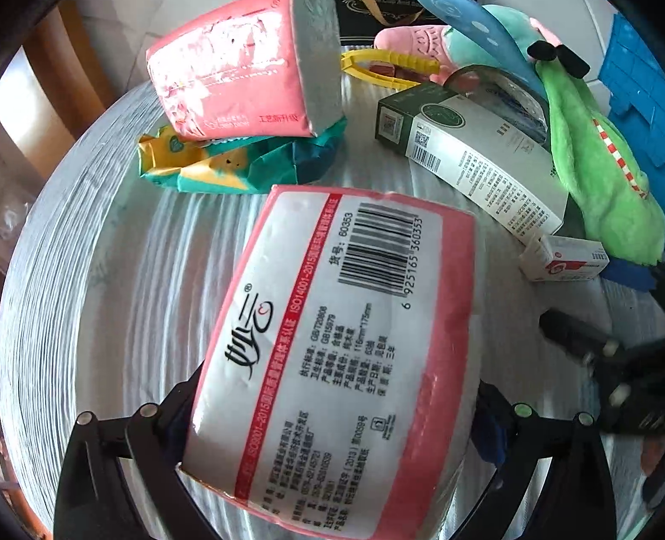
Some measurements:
### The teal-and-yellow snack bag at (232, 168) to the spot at (412, 371), how far? Answer in a sentence.
I get 5.0 inches.

### Find the green-and-white carton. Give the pixel, then the depth in inches.
(470, 151), 5.0 inches

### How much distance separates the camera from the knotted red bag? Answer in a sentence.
I can't spot any knotted red bag.

### Which one is less deep in the scene, the pink-and-white tissue pack at (334, 359) or the spot at (225, 185)? Answer in a sentence.
The pink-and-white tissue pack at (334, 359) is closest.

### quick check: the spot at (533, 383) or the spot at (370, 337) closer to cam? Answer in a sentence.
The nearer one is the spot at (370, 337).

